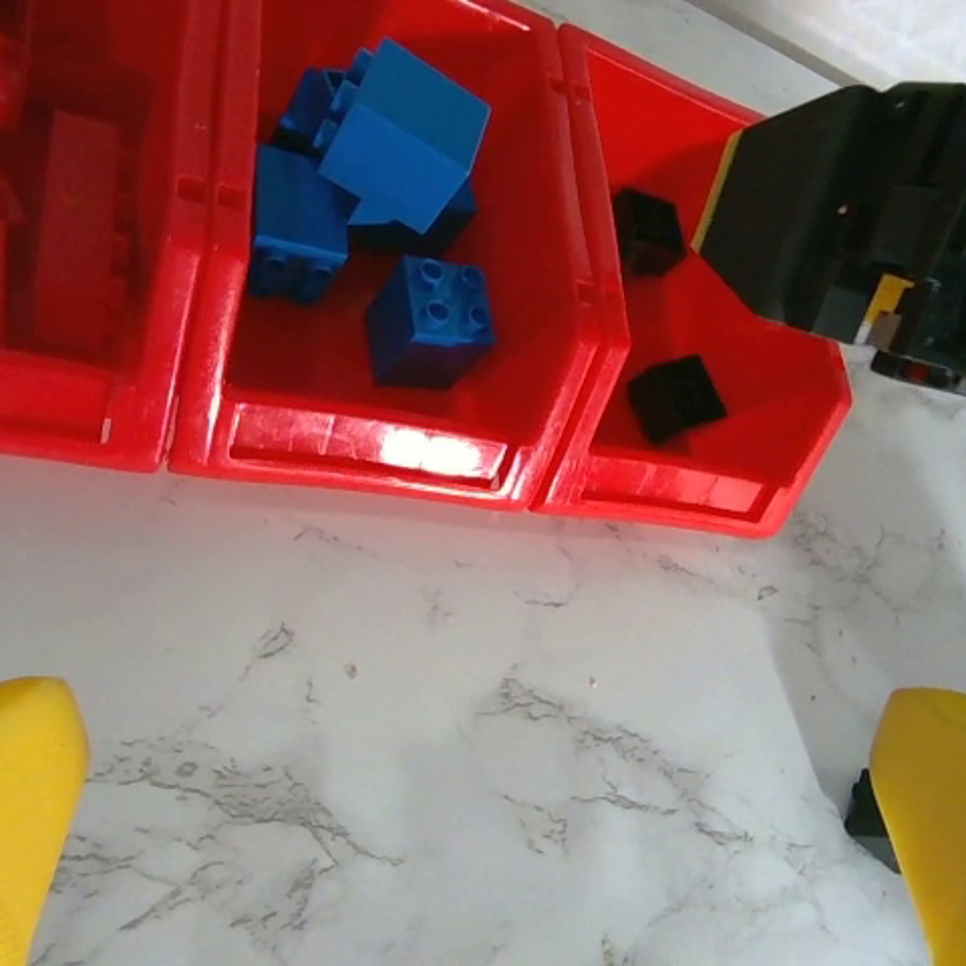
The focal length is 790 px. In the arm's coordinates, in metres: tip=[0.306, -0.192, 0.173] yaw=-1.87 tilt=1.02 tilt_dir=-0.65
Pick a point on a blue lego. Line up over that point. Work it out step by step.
Blue lego: pixel (429, 331)
Spot straight below the gripper: (203, 776)
Gap right in the picture ≈ 0.047 m
Gap up in the picture ≈ 0.141 m
Picture right, in the arm's axes = (cos(yaw), sin(yaw)) = (cos(-1.87), sin(-1.87)) = (-0.295, -0.956)
Picture up, in the arm's axes = (-sin(yaw), cos(yaw)) = (0.956, -0.295)
Move = gap right * picture right + gap up * picture up = 0.047 * (-0.295, -0.956) + 0.141 * (0.956, -0.295) = (0.121, -0.087) m
Goal = tip + move = (0.306, -0.192) + (0.121, -0.087) = (0.427, -0.279) m
Distance to move = sqrt(0.121^2 + (-0.087)^2) = 0.149 m
Already lined up (within 0.02 m)? 0.149 >= 0.02, so no
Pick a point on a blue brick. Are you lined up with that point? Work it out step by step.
Blue brick: pixel (403, 145)
Spot straight below the gripper: (203, 776)
Gap right in the picture ≈ 0.015 m
Gap up in the picture ≈ 0.169 m
Picture right, in the arm's axes = (cos(yaw), sin(yaw)) = (cos(-1.87), sin(-1.87)) = (-0.295, -0.956)
Picture up, in the arm's axes = (-sin(yaw), cos(yaw)) = (0.956, -0.295)
Move = gap right * picture right + gap up * picture up = 0.015 * (-0.295, -0.956) + 0.169 * (0.956, -0.295) = (0.157, -0.064) m
Goal = tip + move = (0.306, -0.192) + (0.157, -0.064) = (0.463, -0.256) m
Distance to move = sqrt(0.157^2 + (-0.064)^2) = 0.170 m
Lined up (within 0.02 m)? 0.170 >= 0.02, so no
